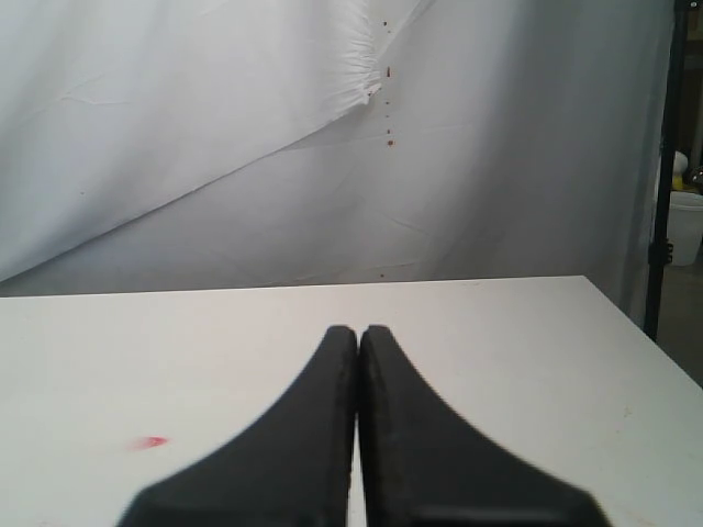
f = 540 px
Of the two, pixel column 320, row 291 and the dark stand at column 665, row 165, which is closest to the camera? pixel column 320, row 291
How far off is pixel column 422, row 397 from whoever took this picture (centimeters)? 8.5
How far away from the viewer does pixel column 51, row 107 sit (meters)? 0.843
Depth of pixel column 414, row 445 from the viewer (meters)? 0.070
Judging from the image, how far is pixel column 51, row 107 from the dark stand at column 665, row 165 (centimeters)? 97.4
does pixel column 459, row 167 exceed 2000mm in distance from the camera No.
